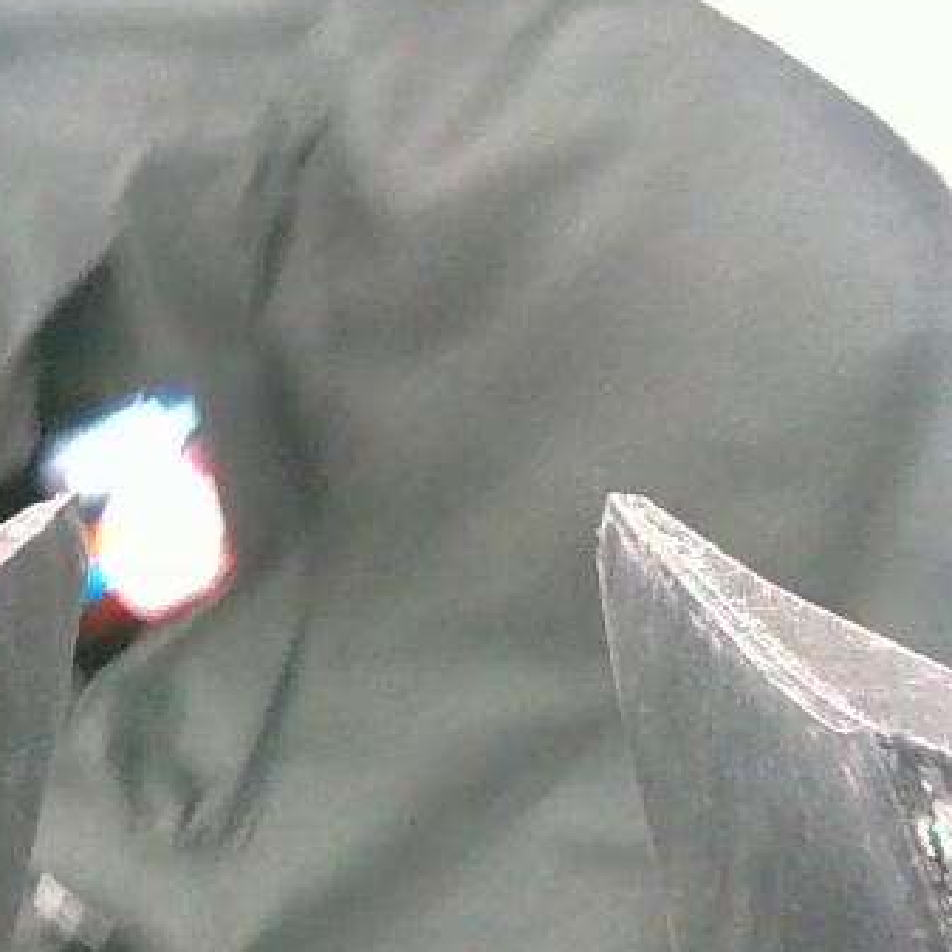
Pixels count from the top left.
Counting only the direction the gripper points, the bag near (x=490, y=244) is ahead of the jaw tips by 12.8 cm.
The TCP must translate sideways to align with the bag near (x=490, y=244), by 3.4 cm right.
